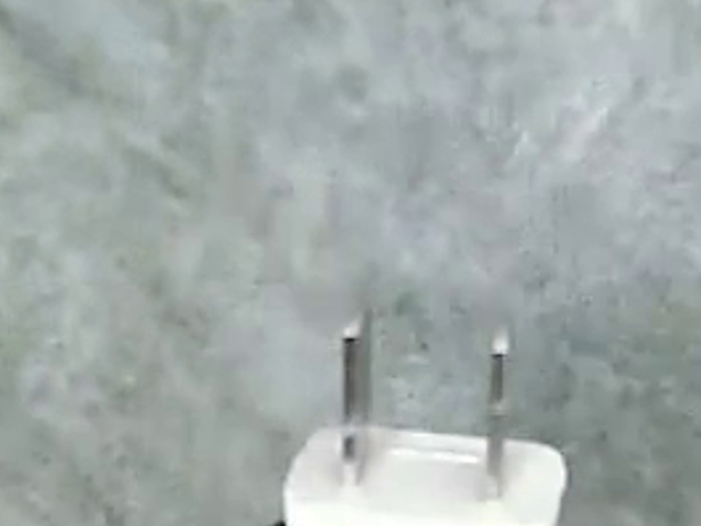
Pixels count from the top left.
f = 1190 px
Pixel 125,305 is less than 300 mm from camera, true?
yes
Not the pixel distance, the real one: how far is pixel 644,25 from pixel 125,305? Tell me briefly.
roughly 75 mm
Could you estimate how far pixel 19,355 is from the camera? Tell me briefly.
Somewhere near 157 mm.
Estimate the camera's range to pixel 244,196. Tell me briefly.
Approximately 154 mm.
